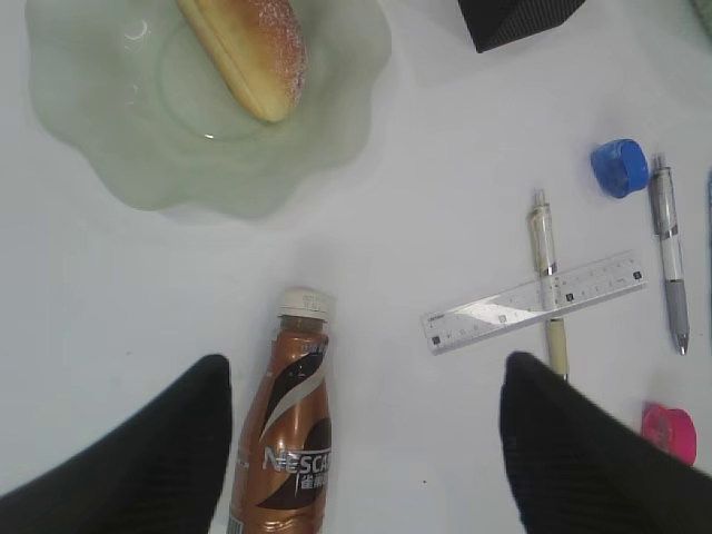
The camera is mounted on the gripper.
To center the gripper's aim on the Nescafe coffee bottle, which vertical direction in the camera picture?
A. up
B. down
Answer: B
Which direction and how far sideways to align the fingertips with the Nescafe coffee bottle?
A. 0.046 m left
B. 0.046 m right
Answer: A
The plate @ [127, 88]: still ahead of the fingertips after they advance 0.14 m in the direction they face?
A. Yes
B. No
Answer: A
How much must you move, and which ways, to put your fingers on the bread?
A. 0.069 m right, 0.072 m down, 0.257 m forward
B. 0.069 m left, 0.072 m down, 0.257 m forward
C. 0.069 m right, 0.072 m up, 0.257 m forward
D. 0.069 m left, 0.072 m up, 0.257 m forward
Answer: D
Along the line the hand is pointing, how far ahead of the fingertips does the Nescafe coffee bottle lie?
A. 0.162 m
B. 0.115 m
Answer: A
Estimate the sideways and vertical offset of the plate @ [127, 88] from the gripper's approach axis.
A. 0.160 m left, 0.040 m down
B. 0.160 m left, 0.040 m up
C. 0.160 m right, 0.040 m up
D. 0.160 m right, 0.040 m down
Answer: B
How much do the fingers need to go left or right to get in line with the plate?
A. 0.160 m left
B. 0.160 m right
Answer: A
